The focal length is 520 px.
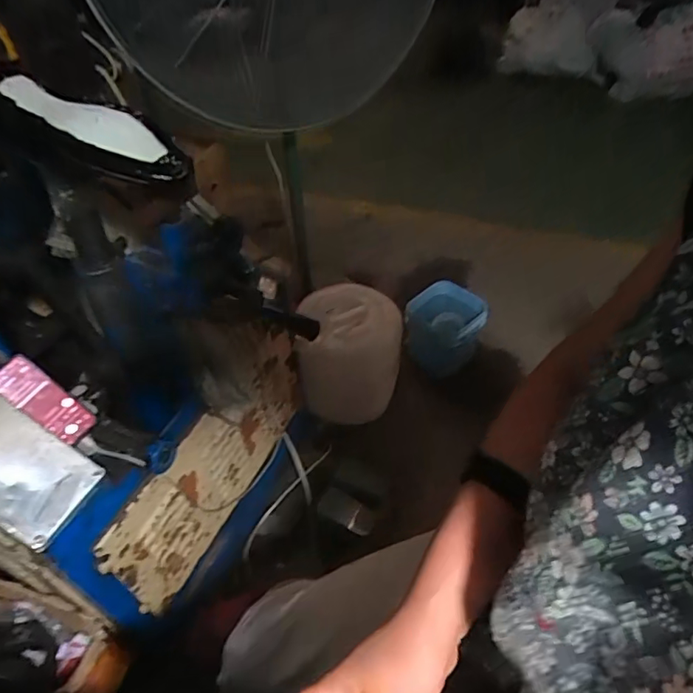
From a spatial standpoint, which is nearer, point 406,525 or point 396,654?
point 396,654

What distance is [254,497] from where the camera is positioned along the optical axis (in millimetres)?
1279

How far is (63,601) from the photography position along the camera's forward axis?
2.880 ft

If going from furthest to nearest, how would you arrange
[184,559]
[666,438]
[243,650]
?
1. [184,559]
2. [243,650]
3. [666,438]

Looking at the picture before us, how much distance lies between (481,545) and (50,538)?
0.592 m

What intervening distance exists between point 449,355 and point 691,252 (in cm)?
143.1

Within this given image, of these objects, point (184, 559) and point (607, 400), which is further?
point (184, 559)

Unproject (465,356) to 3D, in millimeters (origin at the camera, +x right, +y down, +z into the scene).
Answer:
(385, 31, 1702)

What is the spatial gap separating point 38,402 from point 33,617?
419 millimetres

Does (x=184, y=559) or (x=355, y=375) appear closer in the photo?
(x=184, y=559)

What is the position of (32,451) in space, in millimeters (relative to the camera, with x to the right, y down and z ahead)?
(-436, 145, 724)

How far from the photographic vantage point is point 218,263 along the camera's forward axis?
66.4cm

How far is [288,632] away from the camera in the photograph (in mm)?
546

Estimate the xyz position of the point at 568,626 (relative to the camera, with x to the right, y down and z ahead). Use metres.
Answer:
(0.112, 0.141, 0.263)

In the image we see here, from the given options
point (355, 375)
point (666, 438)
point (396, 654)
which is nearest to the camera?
point (666, 438)

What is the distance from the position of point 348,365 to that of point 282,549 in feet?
1.700

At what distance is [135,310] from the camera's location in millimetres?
812

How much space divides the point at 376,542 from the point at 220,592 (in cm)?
39.4

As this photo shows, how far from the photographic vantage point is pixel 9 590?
3.018ft

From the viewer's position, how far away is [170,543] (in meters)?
0.936

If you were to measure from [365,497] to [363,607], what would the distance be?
842mm

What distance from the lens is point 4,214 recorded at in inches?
33.48

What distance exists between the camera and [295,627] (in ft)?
1.782
